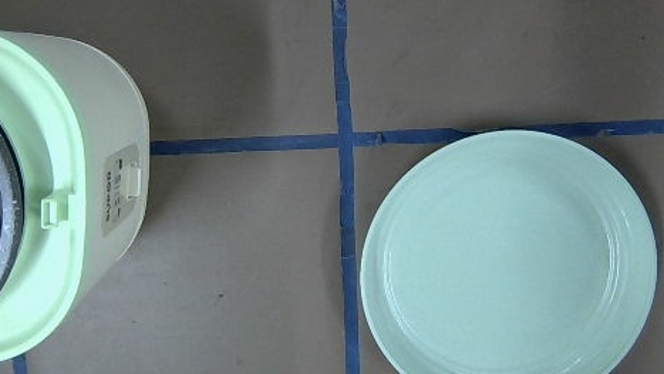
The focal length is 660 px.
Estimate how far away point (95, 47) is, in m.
0.450
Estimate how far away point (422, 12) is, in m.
0.443
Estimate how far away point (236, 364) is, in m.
0.486
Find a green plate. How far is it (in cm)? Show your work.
Pixel: (508, 259)
Edges: (361, 271), (656, 271)
Span in the image = 656 - 361 = 295 px
True span ≈ 20.2 cm
Distance = focal length · true span / span in the image = 660 · 20.2 / 295 = 45.2 cm
